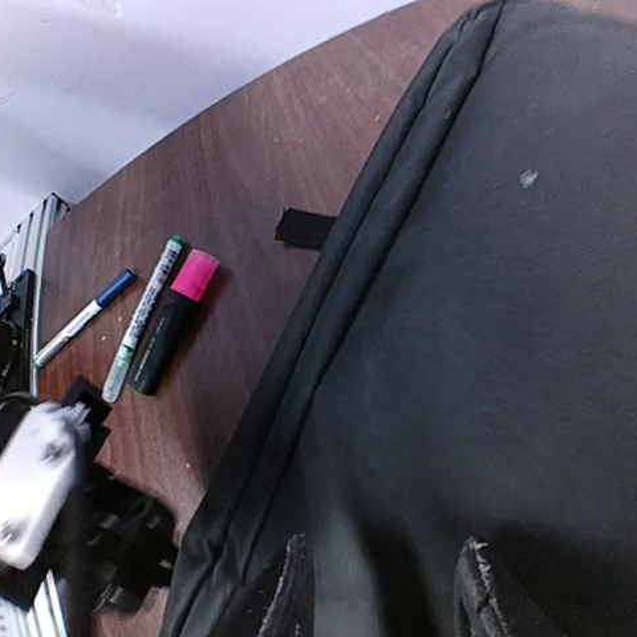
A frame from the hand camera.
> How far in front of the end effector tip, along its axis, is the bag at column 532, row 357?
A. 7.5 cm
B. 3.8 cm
B
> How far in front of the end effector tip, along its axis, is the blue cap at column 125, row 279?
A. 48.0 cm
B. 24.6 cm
B
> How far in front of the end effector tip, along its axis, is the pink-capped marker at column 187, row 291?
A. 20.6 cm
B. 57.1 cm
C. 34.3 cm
A
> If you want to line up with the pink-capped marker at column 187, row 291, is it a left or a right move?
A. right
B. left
B
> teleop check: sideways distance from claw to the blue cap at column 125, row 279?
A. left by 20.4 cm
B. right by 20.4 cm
A
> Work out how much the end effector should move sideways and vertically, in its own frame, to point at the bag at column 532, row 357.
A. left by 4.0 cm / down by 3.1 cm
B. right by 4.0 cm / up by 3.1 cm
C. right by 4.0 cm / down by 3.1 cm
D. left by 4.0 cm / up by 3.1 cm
B
